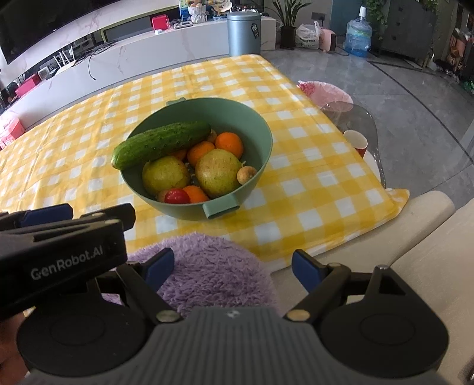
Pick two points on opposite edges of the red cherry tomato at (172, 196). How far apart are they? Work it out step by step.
Actual span ≈ 2.8 cm
Edge pixels: (164, 196), (188, 196)
Apparent span = 188 - 164 = 24 px
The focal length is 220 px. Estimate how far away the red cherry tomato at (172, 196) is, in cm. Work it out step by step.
Distance from the camera = focal length · actual span / apparent span = 220 · 2.8 / 24 = 25.7 cm
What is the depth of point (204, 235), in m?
0.20
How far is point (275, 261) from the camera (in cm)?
27.0
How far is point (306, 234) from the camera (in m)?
0.28
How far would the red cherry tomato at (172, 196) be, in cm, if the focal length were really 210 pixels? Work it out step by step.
Distance from the camera = focal length · actual span / apparent span = 210 · 2.8 / 24 = 24.5 cm
